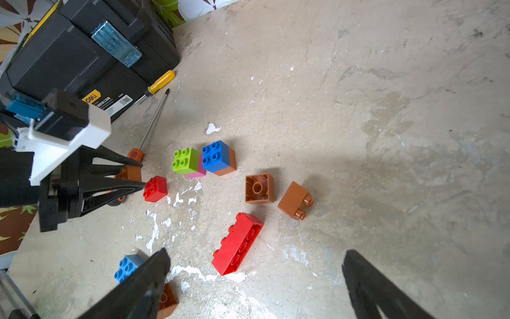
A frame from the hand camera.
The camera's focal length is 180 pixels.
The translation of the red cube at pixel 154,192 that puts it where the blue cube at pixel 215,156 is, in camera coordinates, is 0.112 m right, 0.054 m up and 0.054 m back.
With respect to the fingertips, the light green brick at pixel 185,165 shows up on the left side of the frame.
